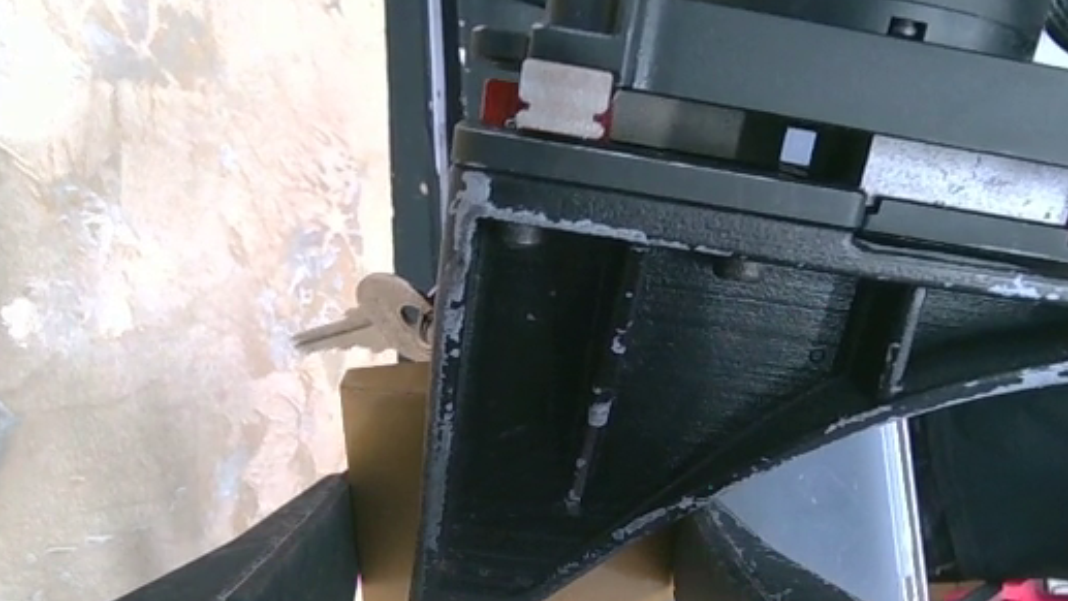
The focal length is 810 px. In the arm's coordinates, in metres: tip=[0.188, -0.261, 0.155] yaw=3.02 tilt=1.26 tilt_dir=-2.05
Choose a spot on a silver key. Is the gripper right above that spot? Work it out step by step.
Silver key: pixel (393, 317)
Spot straight below the gripper: (172, 532)
Gap right in the picture ≈ -0.017 m (as if seen from straight overhead; perspective puts the point's pixel right of the landing spot)
Gap up in the picture ≈ 0.035 m
Picture right, in the arm's axes = (cos(yaw), sin(yaw)) = (cos(3.02), sin(3.02)) = (-0.993, 0.121)
Picture up, in the arm's axes = (-sin(yaw), cos(yaw)) = (-0.121, -0.993)
Move = gap right × picture right + gap up × picture up = -0.017 × (-0.993, 0.121) + 0.035 × (-0.121, -0.993) = (0.013, -0.037) m
New position = tip + move = (0.188, -0.261) + (0.013, -0.037) = (0.201, -0.298) m
Distance to move = √(0.013² + (-0.037)²) = 0.039 m
Lined up (within 0.02 m)? 0.039 ≥ 0.02, so no
